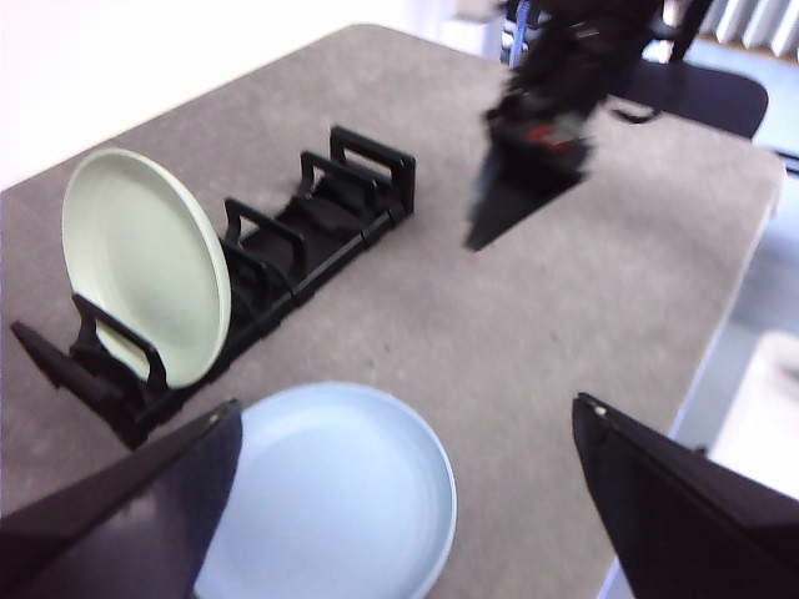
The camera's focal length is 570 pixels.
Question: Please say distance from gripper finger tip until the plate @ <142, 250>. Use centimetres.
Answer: 41.9

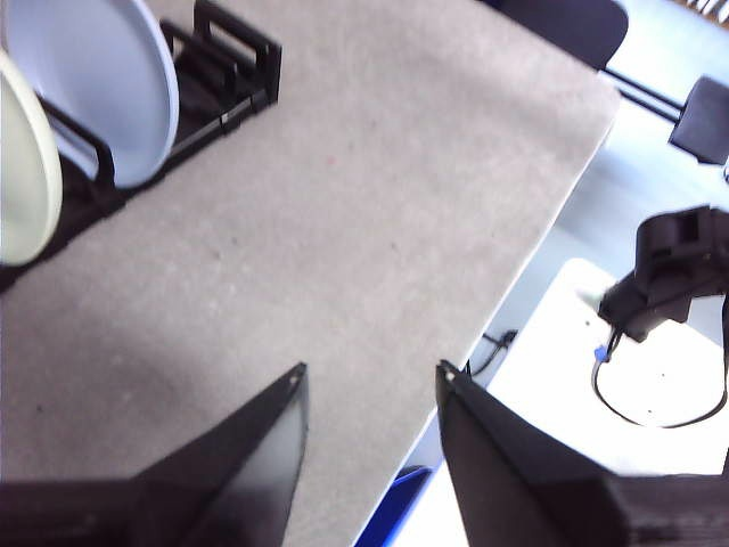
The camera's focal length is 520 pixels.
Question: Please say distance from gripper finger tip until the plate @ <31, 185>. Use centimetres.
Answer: 39.2

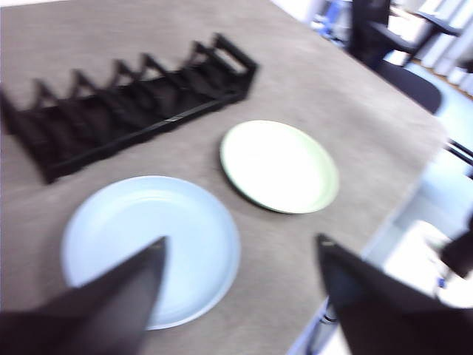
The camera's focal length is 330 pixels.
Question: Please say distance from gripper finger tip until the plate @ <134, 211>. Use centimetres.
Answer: 33.7

